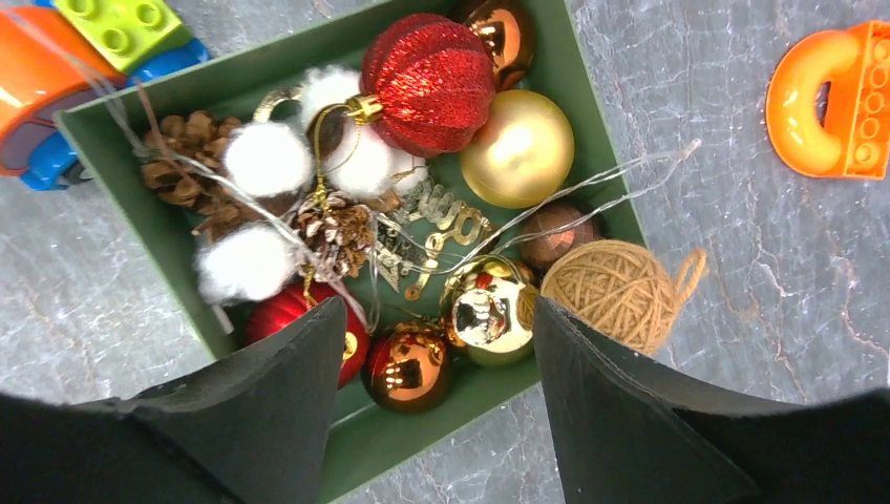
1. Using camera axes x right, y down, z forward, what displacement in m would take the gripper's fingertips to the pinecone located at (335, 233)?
-0.046, -0.026, 0.048
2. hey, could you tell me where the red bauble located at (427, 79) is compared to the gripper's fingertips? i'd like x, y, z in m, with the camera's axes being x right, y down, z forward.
-0.004, -0.082, 0.018
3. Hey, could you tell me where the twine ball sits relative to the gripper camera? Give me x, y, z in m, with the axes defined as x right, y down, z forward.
0.067, 0.012, 0.181
